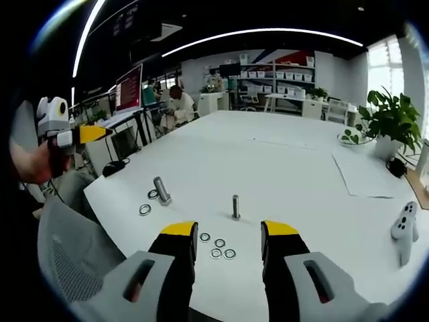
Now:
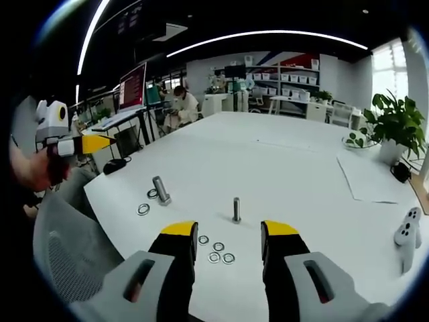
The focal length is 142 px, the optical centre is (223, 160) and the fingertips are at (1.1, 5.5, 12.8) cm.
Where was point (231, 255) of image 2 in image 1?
[232, 251]
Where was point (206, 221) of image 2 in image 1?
[207, 219]
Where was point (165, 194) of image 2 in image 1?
[166, 195]
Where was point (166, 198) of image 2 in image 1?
[167, 198]
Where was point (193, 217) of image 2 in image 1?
[193, 217]
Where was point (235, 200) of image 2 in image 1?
[234, 198]
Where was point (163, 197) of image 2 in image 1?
[164, 197]
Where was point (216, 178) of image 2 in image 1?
[214, 177]
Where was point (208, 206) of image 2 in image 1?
[208, 205]
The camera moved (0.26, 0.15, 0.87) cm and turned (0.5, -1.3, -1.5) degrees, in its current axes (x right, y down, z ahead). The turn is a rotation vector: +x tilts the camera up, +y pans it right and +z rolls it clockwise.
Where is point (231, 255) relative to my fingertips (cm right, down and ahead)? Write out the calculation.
Same point in image 1: (232, 251)
Lens distortion: too large to triangulate
Depth by eye ~ 18.7 cm
Right of the camera ~ 1.2 cm
Down from the camera ~ 15.1 cm
From the fingertips = (right, down, depth) - fingertips = (1.2, 15.1, 18.7) - (1.1, 5.5, 12.8) = (0.1, 9.6, 5.9) cm
Between the fingers? no
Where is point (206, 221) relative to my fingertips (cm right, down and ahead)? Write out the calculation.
Same point in image 1: (207, 219)
Lens distortion: small
Corrected for the turn = (207, 219) rotated by (-0.5, 1.3, 1.5) degrees = (209, 220)
Disparity in x = 209 - 206 = 3 px, too small to triangulate
Depth by eye ~ 25.1 cm
Right of the camera ~ -3.2 cm
Down from the camera ~ 11.7 cm
From the fingertips = (right, down, depth) - fingertips = (-3.2, 11.7, 25.1) - (1.1, 5.5, 12.8) = (-4.3, 6.2, 12.3) cm
Between the fingers? no
